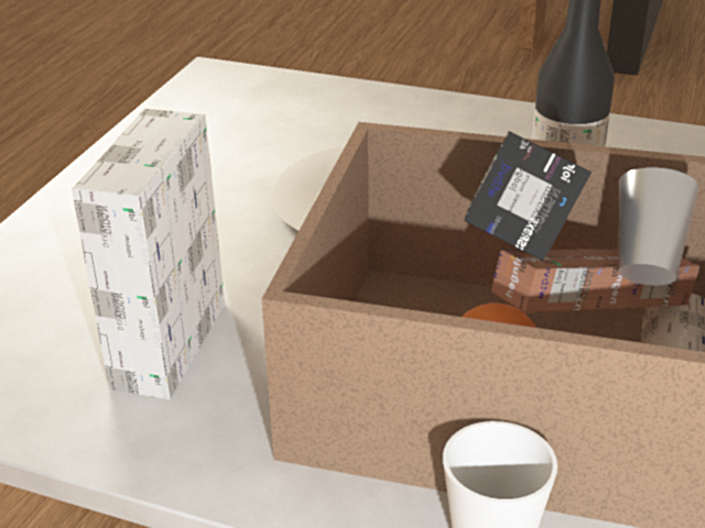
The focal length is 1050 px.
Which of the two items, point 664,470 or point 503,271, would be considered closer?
point 664,470

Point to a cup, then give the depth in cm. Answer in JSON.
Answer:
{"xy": [653, 223], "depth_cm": 85.6}

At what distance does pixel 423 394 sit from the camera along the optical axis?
803 millimetres

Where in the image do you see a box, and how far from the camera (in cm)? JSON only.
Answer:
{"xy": [527, 195], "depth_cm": 85.0}

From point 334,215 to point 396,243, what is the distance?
16.8cm

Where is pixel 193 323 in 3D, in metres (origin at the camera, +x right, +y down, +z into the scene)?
(-0.150, 0.056, 0.985)

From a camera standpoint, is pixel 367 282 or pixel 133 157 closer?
pixel 133 157

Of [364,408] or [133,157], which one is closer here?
[364,408]

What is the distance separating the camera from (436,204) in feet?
3.429

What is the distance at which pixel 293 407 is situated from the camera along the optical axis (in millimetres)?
847

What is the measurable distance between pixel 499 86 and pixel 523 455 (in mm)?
2236

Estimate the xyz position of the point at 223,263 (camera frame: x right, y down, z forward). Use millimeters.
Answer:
(-140, -1, 1131)

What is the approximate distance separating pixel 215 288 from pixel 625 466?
1.428 feet

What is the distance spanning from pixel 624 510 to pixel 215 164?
69.9cm

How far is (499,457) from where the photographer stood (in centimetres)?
80.3

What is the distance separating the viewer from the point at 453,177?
1.024 meters

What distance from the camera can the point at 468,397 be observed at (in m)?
0.794

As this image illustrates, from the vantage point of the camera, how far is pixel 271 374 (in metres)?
0.832

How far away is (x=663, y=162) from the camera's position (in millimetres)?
960
